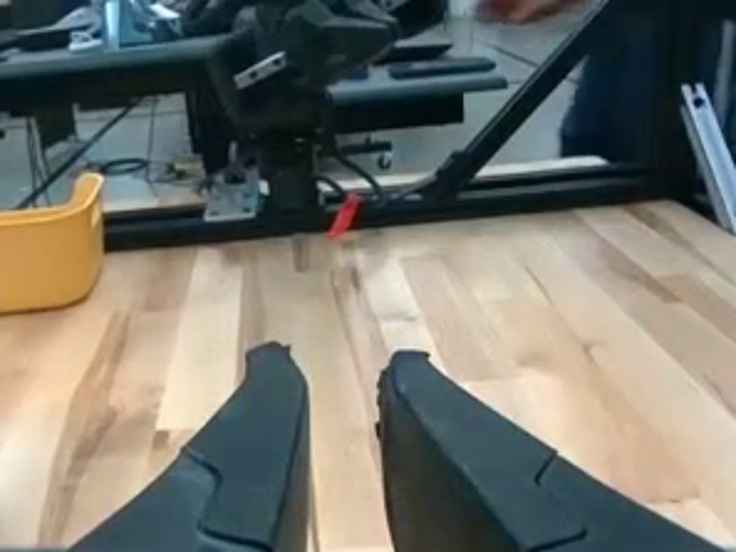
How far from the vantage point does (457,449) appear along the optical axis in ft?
0.257

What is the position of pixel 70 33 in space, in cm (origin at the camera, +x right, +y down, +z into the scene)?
(-48.4, -39.6, 124.6)

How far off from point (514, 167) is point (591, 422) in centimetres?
44.9

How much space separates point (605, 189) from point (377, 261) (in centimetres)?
25.0

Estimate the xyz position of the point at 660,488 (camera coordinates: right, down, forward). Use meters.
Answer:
(0.133, 0.098, 0.391)

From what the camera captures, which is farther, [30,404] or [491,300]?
[491,300]

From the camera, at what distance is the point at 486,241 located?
71.4 centimetres

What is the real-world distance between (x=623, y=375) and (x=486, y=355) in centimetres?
8.0

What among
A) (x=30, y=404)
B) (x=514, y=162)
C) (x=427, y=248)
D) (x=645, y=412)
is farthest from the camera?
(x=514, y=162)

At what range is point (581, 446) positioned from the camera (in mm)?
425

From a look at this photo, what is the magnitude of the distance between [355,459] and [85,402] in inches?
7.10

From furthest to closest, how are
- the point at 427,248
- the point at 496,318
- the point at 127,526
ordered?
the point at 427,248 > the point at 496,318 > the point at 127,526

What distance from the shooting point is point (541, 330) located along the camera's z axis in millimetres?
550

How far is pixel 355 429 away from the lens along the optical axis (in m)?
0.448

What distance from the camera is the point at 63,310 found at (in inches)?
24.36

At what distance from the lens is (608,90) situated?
2.706 ft

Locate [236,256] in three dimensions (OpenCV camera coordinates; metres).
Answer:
(-0.119, -0.018, 0.715)

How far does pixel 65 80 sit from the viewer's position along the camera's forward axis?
41.98 inches

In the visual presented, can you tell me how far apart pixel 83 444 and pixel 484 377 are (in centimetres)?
23.8

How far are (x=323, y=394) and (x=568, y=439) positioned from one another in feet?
0.460

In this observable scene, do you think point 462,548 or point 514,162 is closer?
point 462,548

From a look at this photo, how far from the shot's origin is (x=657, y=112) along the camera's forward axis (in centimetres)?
76.6

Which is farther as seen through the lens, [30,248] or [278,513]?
[30,248]
